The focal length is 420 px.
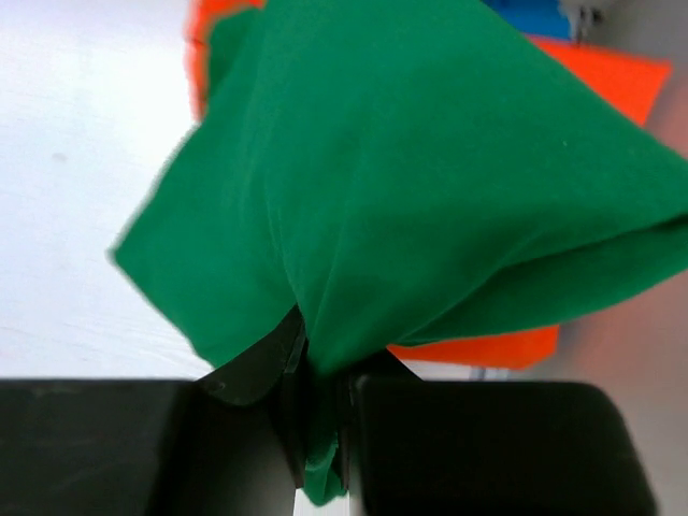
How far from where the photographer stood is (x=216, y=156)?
0.563 feet

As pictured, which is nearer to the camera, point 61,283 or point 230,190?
point 230,190

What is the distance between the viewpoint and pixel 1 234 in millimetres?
307

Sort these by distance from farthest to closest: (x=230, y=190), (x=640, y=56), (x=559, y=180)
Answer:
(x=640, y=56)
(x=230, y=190)
(x=559, y=180)

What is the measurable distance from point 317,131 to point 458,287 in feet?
0.209

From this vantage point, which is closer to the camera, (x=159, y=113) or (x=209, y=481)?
(x=209, y=481)

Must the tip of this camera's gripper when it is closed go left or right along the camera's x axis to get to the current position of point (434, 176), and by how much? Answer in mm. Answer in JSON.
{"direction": "right", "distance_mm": 31}

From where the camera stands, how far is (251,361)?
0.298 ft

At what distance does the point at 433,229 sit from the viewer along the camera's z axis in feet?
0.367

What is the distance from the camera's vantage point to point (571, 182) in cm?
10.3

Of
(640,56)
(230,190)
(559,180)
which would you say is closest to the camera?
(559,180)

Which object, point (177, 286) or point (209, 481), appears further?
point (177, 286)

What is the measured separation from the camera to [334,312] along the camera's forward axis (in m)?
0.107

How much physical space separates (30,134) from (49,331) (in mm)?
145

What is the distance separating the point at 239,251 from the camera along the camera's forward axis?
17.2cm

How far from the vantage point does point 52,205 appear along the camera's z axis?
1.003 feet

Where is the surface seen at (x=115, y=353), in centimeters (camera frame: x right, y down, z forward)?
(-17.1, 6.6, 31.3)

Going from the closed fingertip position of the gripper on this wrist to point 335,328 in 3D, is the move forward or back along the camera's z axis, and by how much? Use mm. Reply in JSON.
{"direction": "back", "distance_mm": 45}

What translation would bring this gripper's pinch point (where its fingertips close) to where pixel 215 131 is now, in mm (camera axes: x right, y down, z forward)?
(-46, -70, 20)

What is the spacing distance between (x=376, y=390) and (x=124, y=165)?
32.4 centimetres

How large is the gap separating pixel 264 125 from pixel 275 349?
0.271 feet

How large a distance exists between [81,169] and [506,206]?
1.020 ft

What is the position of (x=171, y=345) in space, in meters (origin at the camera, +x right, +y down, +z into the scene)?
(-0.129, 0.060, 0.312)

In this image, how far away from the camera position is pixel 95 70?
299 mm

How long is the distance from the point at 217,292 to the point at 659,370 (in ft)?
1.058

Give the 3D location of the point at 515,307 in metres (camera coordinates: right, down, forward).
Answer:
(0.048, 0.012, 0.118)

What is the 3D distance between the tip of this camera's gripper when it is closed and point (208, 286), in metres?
0.060
